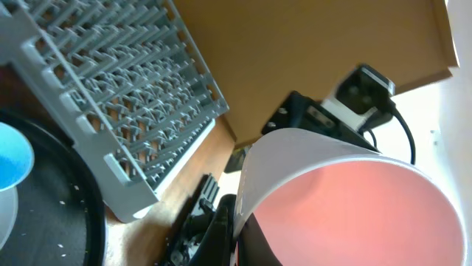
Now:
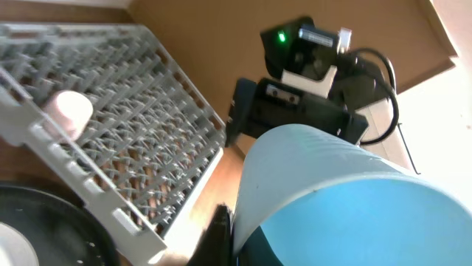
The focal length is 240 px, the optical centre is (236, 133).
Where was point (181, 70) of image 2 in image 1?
[186, 30]
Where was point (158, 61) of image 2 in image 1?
[164, 13]
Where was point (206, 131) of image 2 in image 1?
[203, 98]
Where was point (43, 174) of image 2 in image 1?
[28, 103]
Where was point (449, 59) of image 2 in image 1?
[448, 69]
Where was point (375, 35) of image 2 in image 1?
[386, 31]
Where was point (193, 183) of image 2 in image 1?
[183, 147]
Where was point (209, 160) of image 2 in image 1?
[201, 128]
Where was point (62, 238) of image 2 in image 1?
[44, 175]
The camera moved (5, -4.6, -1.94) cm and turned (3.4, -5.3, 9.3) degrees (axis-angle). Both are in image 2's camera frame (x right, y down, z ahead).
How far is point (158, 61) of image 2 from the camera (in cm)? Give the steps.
Same point in image 1: (164, 13)
Lens distortion: small
Without the rotation = (164, 13) rotated by (-3.4, 5.3, -9.3) degrees = (173, 44)
Parallax in y = 44 - 61 = -17 px
Pixels from centre = 44 - 133 = -89 px
Depth = (focal length · move down - pixels from centre · move ahead) / parallax = (240 · (-4.6) - (-89) · (-1.94)) / (-17) = (-1104 - 172.66) / (-17) = -1276.66 / (-17) = 75.1 cm
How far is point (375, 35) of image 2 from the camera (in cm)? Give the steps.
Same point in image 1: (386, 31)
Lens distortion: small
Without the rotation = (386, 31) rotated by (-3.4, 5.3, -9.3) degrees = (396, 17)
Parallax in x = 396 - 375 = 21 px
Pixels from centre = 396 - 236 = 160 px
Depth = (focal length · move right - pixels from centre · move ahead) / parallax = (240 · 5 - 160 · (-1.94)) / 21 = (1200 - (-310.4)) / 21 = 1510.4 / 21 = 71.9 cm
